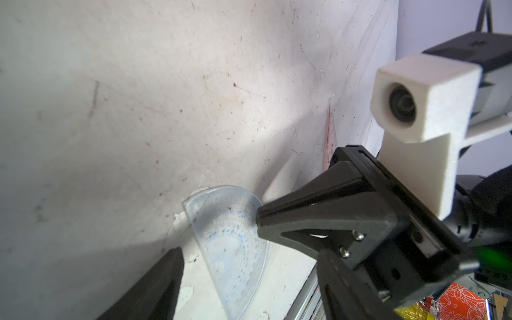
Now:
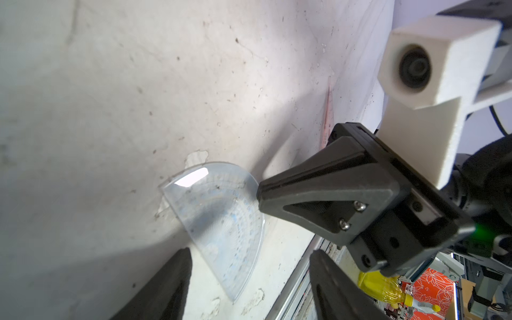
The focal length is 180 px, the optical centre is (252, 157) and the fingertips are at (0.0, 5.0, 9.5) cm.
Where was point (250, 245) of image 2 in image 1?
[253, 269]
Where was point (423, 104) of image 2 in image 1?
[412, 140]
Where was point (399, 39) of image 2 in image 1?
[384, 77]
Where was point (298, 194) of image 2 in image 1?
[294, 222]
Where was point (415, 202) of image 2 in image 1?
[416, 233]
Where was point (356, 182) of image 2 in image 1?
[351, 213]
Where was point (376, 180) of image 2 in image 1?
[372, 211]
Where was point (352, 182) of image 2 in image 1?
[347, 212]
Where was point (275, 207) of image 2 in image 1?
[273, 234]
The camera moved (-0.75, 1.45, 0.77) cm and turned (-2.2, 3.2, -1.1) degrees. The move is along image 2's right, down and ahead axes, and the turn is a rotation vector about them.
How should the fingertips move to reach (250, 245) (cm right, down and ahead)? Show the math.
Same point in image 1: (253, 269)
Lens distortion: small, but non-square pixels can throw off triangulation
Depth ≈ 13.6 cm
Right of the camera ≈ -0.2 cm
Down from the camera ≈ 6.2 cm
Offset = (right, down, depth) - fingertips = (-0.2, 6.2, 13.6) - (0.0, 5.0, 9.5) = (-0.2, 1.2, 4.1) cm
Between the fingers? no
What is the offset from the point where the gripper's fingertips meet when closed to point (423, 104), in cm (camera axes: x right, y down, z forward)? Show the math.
Same point in image 1: (412, 140)
Lens distortion: small, but non-square pixels can throw off triangulation
Depth ≈ 8.9 cm
Right of the camera ≈ 8.6 cm
Down from the camera ≈ -2.5 cm
Offset = (right, down, depth) - fingertips = (8.6, -2.5, 8.9) - (0.0, 5.0, 9.5) = (8.6, -7.5, -0.6) cm
Between the fingers? no
